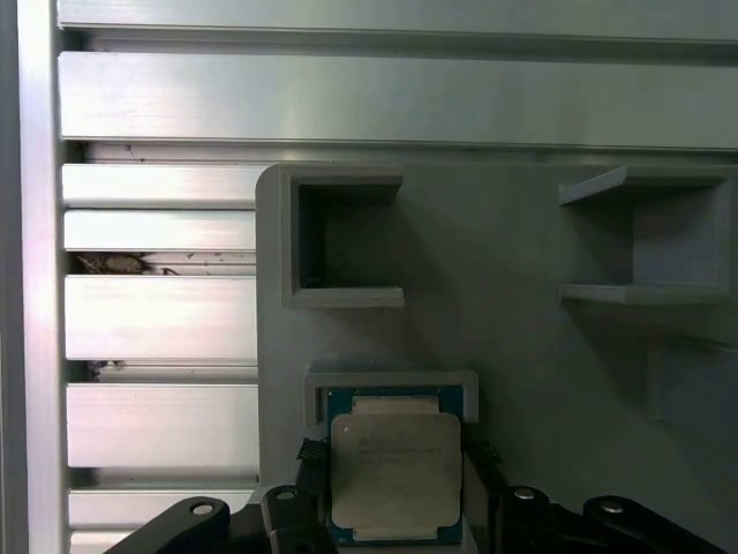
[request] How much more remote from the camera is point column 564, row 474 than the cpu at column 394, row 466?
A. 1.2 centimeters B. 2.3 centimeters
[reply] B
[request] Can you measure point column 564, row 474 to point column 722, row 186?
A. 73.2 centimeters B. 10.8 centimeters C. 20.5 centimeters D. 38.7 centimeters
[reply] B
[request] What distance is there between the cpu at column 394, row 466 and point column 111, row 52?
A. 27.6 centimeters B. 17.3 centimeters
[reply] B
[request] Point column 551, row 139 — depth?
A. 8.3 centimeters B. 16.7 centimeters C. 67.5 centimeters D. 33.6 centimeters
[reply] B
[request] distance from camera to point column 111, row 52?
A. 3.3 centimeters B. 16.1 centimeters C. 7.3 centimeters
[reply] B
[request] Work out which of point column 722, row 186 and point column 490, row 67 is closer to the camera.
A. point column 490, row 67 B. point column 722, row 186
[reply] B
